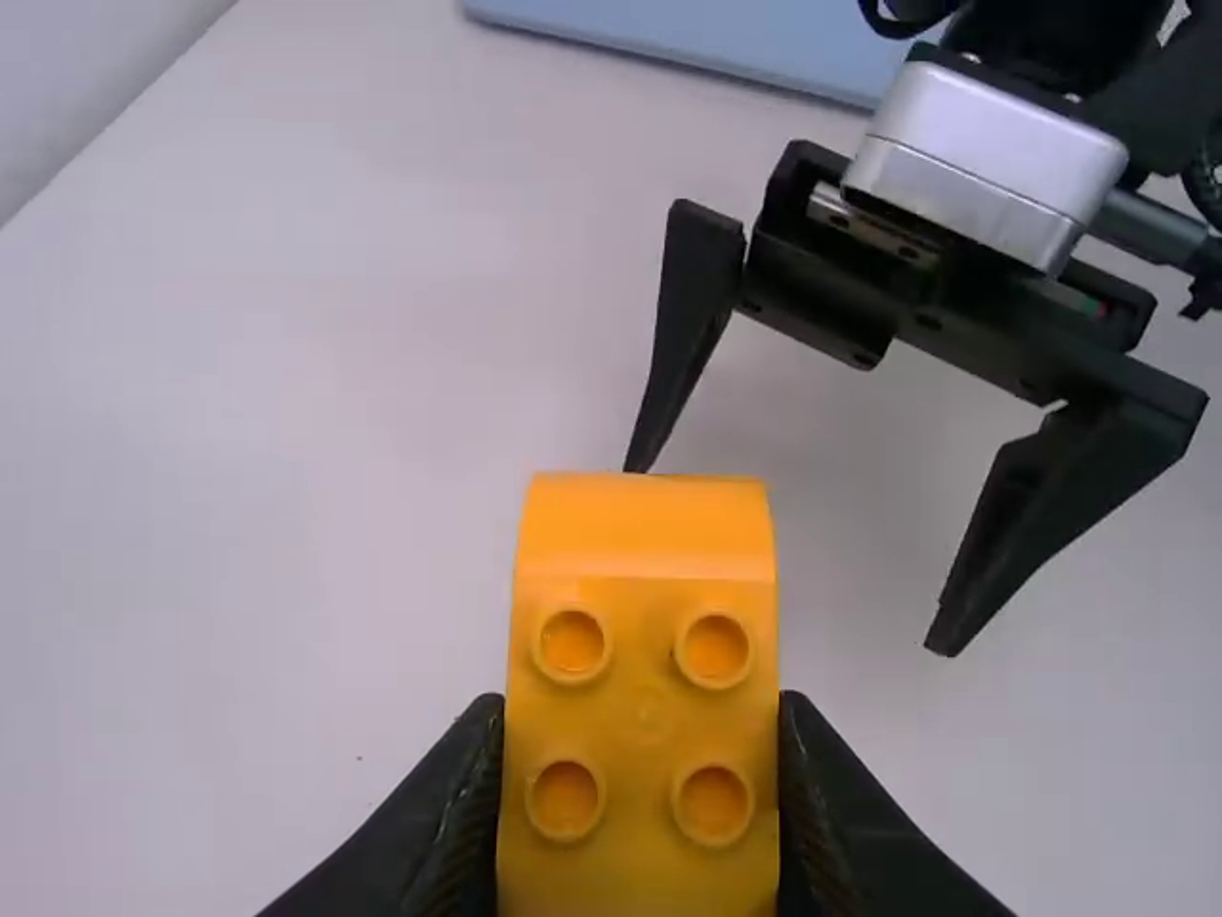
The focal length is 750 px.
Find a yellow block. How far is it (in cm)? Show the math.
Pixel: (638, 791)
Edge pixels: (506, 695), (778, 695)
Size in the image = 778 - 506 = 272 px
Physical size ~ 3.2 cm
Depth = focal length * physical size / size in the image = 750 * 3.2 / 272 = 8.8 cm
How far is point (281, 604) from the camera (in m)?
0.295
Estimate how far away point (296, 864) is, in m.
0.252
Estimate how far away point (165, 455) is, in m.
0.328
